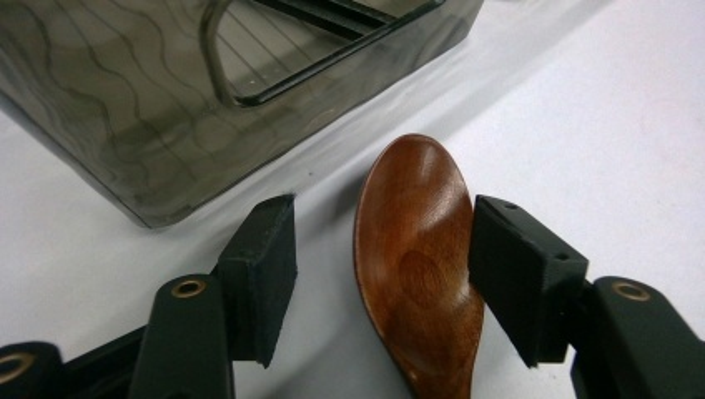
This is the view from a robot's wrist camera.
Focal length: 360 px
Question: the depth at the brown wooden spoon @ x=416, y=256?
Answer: 9.5 cm

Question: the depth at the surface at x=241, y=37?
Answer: 14.6 cm

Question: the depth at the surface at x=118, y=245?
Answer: 11.0 cm

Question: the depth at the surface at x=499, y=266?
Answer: 7.9 cm

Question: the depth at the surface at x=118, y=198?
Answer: 9.0 cm

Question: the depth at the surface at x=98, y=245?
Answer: 10.9 cm

